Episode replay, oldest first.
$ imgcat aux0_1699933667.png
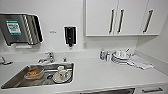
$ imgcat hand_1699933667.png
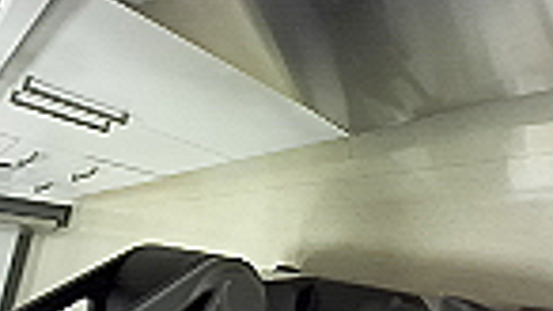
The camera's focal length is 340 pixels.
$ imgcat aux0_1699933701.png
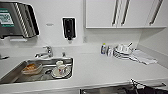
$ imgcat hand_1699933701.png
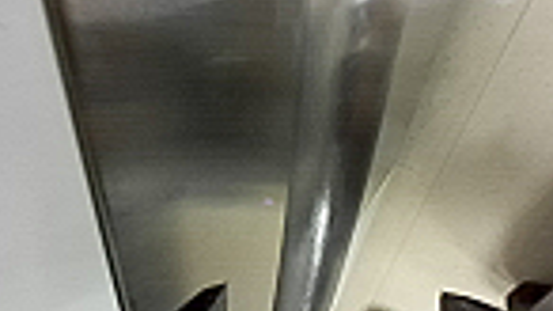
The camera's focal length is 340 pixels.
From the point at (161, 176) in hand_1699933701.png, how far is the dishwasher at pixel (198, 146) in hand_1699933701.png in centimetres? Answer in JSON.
{"estimate_cm": 1.7}

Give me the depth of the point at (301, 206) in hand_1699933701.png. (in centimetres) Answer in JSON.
{"estimate_cm": 16.6}

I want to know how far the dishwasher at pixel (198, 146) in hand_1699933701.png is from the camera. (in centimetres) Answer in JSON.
{"estimate_cm": 12.9}

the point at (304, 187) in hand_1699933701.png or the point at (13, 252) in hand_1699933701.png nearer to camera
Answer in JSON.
{"estimate": "point at (13, 252) in hand_1699933701.png"}

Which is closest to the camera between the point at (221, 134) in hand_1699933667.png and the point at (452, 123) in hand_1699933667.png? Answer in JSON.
{"estimate": "point at (452, 123) in hand_1699933667.png"}

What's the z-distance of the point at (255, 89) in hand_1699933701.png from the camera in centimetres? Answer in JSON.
{"estimate_cm": 13.0}

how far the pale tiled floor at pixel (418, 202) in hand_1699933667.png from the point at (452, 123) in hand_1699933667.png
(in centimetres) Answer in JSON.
{"estimate_cm": 21.7}

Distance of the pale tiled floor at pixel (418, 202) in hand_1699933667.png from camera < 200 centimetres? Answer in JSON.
{"estimate": true}

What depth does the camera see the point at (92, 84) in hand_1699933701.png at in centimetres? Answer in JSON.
{"estimate_cm": 9.2}

